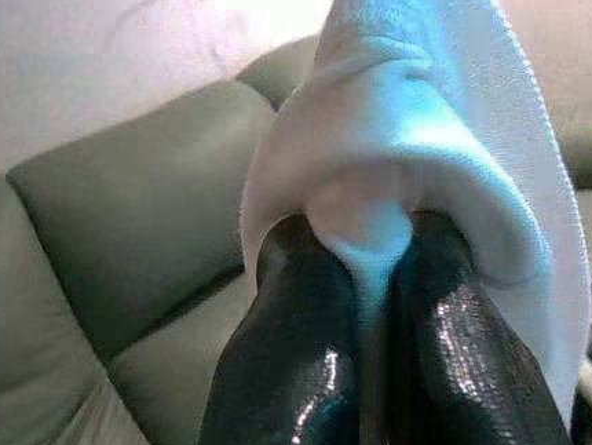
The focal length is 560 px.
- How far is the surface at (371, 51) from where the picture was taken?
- 8.2 cm
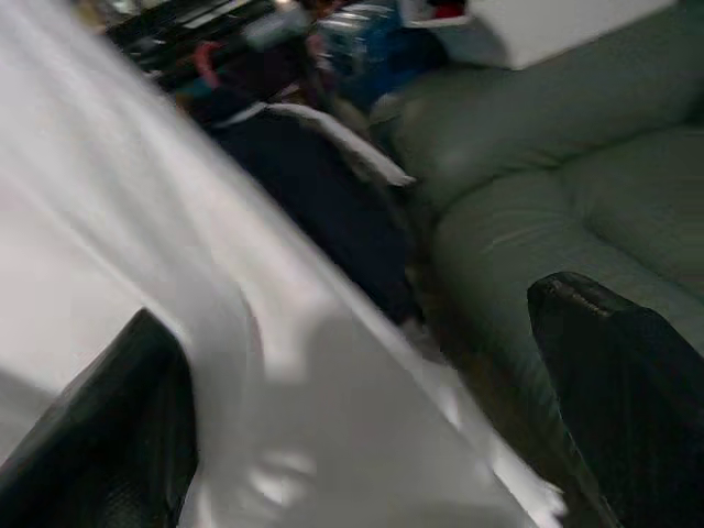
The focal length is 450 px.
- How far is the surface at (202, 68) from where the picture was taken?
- 42.7 cm
